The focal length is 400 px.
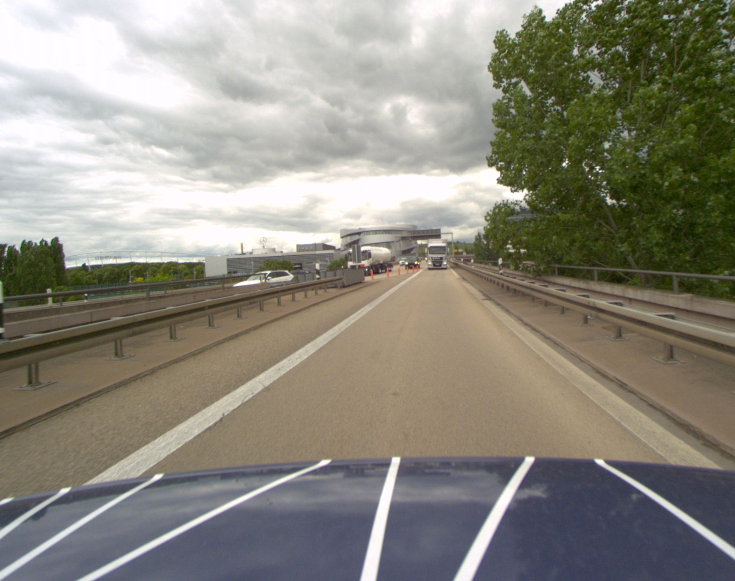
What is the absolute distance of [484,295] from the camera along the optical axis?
15.6 metres

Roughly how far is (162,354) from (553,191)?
10731 millimetres

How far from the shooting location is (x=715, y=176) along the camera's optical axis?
852cm

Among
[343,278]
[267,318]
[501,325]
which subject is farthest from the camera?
[343,278]

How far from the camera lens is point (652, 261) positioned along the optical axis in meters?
10.2

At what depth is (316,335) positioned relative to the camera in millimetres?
8801

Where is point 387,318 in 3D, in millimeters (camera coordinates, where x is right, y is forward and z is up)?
(573, 10813, -750)

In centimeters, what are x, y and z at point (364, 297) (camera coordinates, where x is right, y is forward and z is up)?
(-6, 1698, -26)

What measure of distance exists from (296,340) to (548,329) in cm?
522

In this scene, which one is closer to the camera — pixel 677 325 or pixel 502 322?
pixel 677 325

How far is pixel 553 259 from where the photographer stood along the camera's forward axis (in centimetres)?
1314

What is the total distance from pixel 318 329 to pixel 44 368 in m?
5.36

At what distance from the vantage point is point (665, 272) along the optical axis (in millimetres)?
10282

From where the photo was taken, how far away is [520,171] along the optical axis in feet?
41.2

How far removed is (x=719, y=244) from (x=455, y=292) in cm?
977

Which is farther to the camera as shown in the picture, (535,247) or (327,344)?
(535,247)

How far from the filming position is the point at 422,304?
537 inches

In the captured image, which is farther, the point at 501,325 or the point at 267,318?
the point at 267,318

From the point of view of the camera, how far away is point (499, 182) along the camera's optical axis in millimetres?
14697

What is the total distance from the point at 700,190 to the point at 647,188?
1870 millimetres

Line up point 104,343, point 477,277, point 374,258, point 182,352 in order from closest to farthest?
point 104,343 < point 182,352 < point 477,277 < point 374,258

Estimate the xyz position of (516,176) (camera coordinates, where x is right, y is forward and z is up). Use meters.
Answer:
(6.06, 15.26, 4.60)

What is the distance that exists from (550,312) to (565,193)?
5256mm
